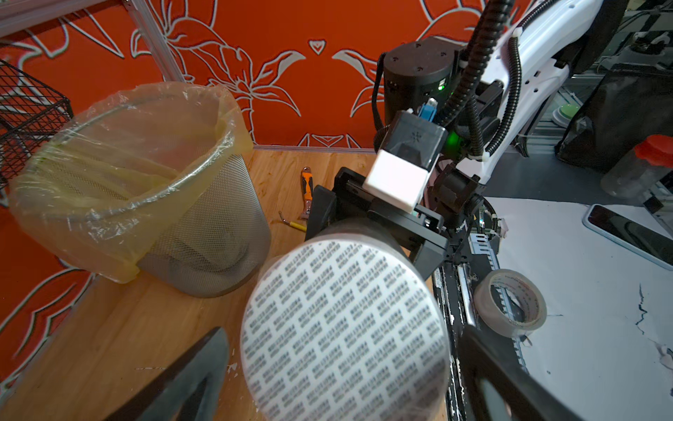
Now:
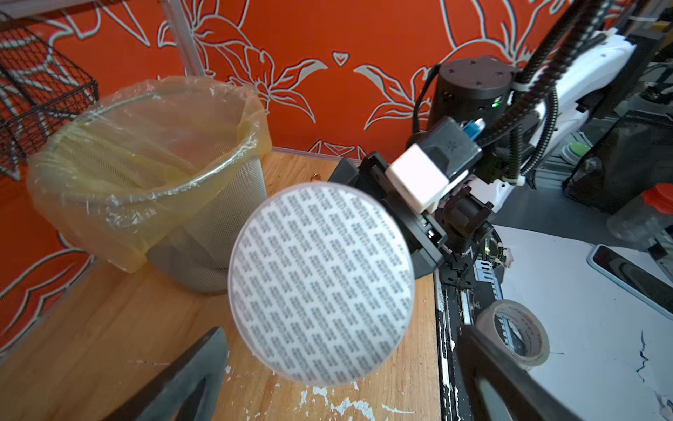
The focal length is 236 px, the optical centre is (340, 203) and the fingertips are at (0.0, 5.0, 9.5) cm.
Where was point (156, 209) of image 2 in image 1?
[138, 218]
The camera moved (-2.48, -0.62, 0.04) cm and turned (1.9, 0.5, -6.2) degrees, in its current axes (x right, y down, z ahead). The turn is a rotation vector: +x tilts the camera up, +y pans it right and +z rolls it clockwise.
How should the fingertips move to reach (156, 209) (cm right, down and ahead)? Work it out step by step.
Same point in image 1: (138, 218)
Lens distortion: small
With the camera's turn undone = (138, 218) rotated by (-1.9, -0.5, 6.2) degrees = (133, 204)
Parallax in x = 133 - 156 = -23 px
Pixels from centre = 133 - 340 = -207 px
Depth = (focal length * move right - pixels from centre * move ahead) / parallax = (236 * (-2.48) - (-207) * 0.04) / (-23) = (-585.28 - (-8.28)) / (-23) = -577 / (-23) = 25.1 cm
Right of the camera = (x - centre x) * depth / focal length = (156 - 340) * 25.1 / 236 = -19.6 cm
Down from the camera = (y - centre y) * depth / focal length = (209 - 203) * 25.1 / 236 = 0.6 cm
Offset = (right, down, depth) - fingertips = (-19.6, 0.6, 25.1) - (0.0, 5.0, 9.5) = (-19.6, -4.4, 15.6) cm
Between the fingers? no
